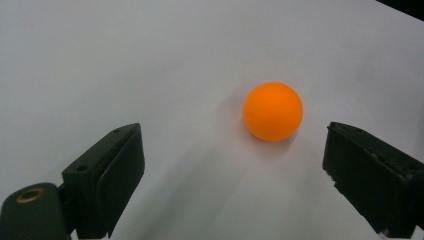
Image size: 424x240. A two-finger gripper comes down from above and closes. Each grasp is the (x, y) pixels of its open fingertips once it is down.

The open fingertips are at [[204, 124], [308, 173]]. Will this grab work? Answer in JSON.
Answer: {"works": false, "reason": "slips"}

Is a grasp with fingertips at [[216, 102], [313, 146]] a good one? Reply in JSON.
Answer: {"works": true}

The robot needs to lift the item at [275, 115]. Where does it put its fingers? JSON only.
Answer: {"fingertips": [[228, 100], [303, 146]]}

